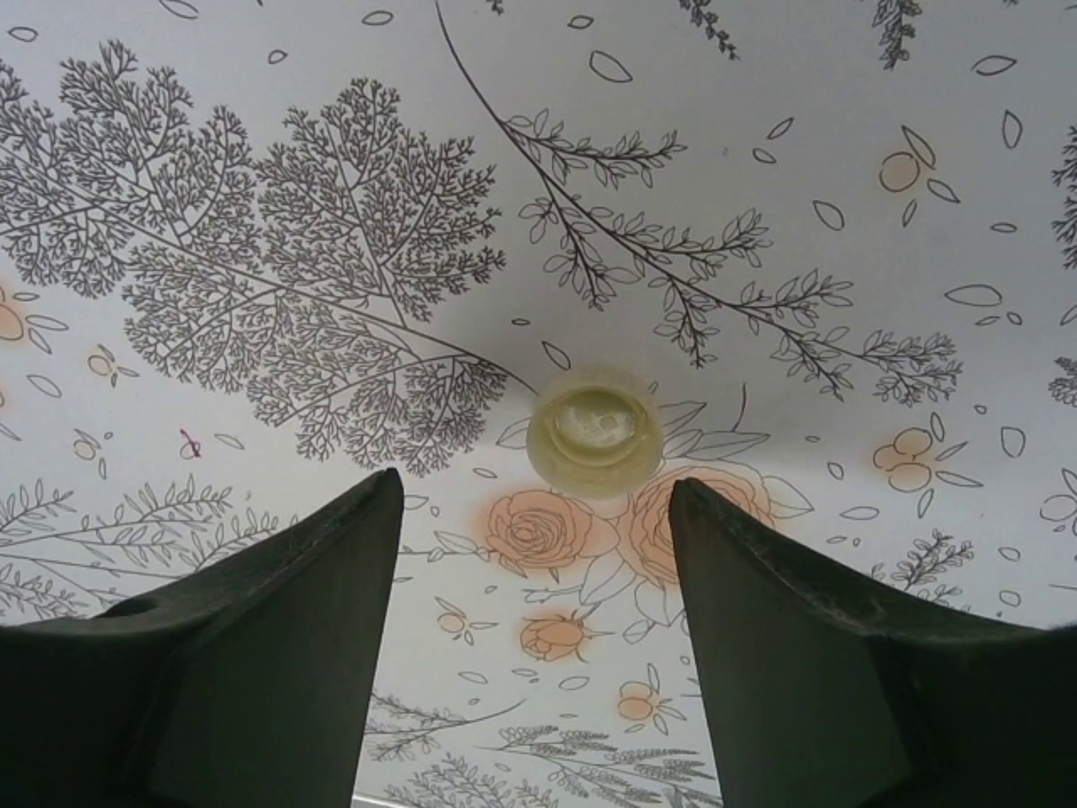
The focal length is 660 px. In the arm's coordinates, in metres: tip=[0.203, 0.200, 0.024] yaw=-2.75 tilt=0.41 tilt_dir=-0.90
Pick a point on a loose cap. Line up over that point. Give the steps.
Loose cap: at (593, 430)
Spot straight below the gripper: (541, 453)
Offset right in the picture ≈ 0.013 m
Offset up in the picture ≈ 0.007 m
Picture right, in the arm's axes = (cos(yaw), sin(yaw)) = (cos(-2.75), sin(-2.75)) = (-0.924, -0.382)
Picture up, in the arm's axes = (-sin(yaw), cos(yaw)) = (0.382, -0.924)
Move = offset right × picture right + offset up × picture up = 0.013 × (-0.924, -0.382) + 0.007 × (0.382, -0.924) = (-0.009, -0.011) m
Target = tip + move = (0.203, 0.200) + (-0.009, -0.011) = (0.194, 0.189) m
Length of the move = √((-0.009)² + (-0.011)²) = 0.014 m
Lined up before the move (within 0.02 m)? 0.014 < 0.02, so yes
